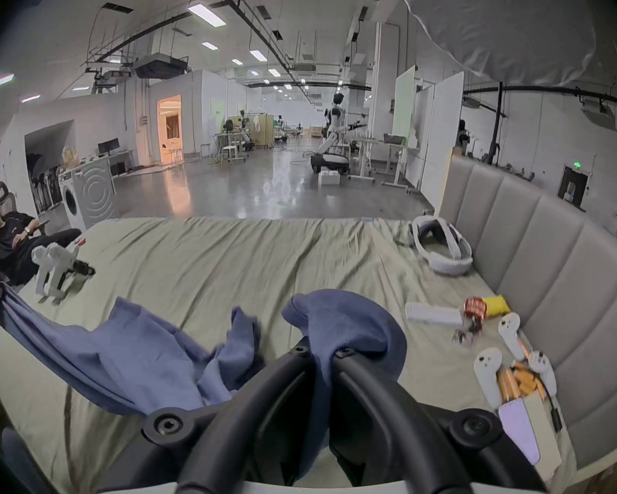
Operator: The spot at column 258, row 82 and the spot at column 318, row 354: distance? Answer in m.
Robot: My estimate is 7.840 m.
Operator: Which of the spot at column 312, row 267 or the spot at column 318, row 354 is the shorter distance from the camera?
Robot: The spot at column 318, row 354 is nearer.
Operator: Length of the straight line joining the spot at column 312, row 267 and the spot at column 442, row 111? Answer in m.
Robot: roughly 2.845 m
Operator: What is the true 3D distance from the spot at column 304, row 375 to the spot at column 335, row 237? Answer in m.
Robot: Estimated: 0.721 m.
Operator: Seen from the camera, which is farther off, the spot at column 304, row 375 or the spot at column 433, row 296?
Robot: Looks like the spot at column 433, row 296.
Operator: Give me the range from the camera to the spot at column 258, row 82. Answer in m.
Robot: 5.586 m or so.
